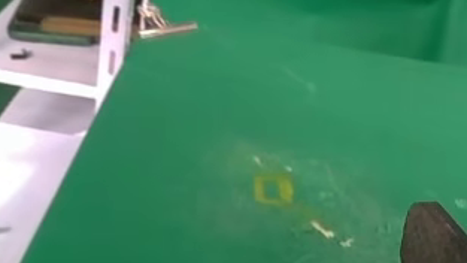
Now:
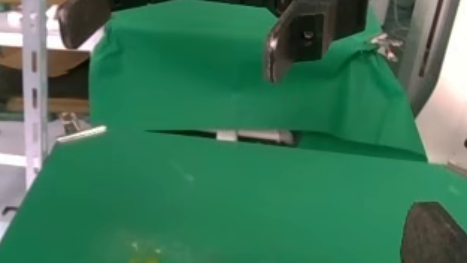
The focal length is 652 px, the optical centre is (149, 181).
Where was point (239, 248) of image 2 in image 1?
[393, 172]
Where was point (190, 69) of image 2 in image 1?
out of view
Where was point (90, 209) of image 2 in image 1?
[192, 114]
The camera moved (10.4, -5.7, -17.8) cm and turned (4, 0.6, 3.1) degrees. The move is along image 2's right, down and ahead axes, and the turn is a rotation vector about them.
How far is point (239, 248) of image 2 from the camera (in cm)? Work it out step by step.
In image 1: (393, 172)
Lens distortion: small
Without the rotation = (393, 172) rotated by (-4, -0.6, -3.1) degrees = (386, 205)
Disparity in x = 386 - 239 = 147 px
Pixels from centre = 386 - 149 = 237 px
Depth = (focal length × move right - pixels from centre × move ahead) / disparity = (652 × 10.4 - 237 × (-17.8)) / 147 = (6780.8 - (-4218.6)) / 147 = 10999.4 / 147 = 74.8 cm
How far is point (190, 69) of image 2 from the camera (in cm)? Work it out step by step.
In image 1: out of view, so can't triangulate
Depth ≈ 147.2 cm
